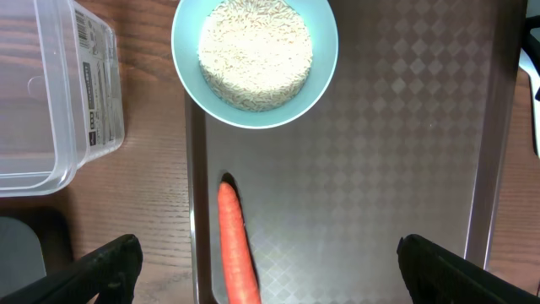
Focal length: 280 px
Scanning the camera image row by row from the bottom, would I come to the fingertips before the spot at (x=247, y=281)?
No.
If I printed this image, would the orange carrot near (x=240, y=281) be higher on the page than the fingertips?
No.
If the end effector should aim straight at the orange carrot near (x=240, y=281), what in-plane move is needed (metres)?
About 0.028 m to the left and 0.145 m down.
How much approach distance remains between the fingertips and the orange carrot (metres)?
The orange carrot: 0.102 m.
